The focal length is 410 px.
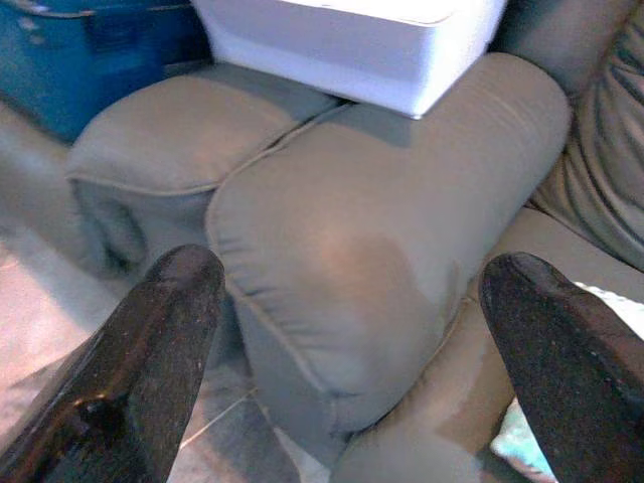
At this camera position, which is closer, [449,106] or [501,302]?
[501,302]

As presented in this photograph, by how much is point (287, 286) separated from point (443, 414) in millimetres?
193

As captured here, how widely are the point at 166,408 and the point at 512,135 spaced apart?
531mm

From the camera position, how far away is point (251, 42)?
49.9cm

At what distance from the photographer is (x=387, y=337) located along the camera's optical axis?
32.8 cm

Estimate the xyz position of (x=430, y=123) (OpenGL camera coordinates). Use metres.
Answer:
(0.120, 0.135, -0.460)

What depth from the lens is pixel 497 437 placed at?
1.176ft

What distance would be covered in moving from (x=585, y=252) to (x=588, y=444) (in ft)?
2.060

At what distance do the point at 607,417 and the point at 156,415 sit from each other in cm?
7.0

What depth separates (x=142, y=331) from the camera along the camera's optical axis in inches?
2.54

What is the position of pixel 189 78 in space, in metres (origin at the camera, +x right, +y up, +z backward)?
(-0.173, 0.210, -0.522)

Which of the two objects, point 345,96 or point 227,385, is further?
point 227,385

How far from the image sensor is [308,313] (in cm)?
33.1

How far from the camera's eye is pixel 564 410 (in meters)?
0.071

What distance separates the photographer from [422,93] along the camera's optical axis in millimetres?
428

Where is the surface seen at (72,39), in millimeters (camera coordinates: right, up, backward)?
(-285, 230, -459)

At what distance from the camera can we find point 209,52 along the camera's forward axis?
22.02 inches

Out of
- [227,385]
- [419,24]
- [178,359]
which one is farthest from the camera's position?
[227,385]

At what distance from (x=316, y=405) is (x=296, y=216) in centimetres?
16.6

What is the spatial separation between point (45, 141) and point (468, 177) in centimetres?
61.5

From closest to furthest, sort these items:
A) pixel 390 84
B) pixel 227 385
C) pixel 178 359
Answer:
pixel 178 359 → pixel 390 84 → pixel 227 385

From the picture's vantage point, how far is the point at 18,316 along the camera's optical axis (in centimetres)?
91.8

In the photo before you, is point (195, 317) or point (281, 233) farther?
point (281, 233)
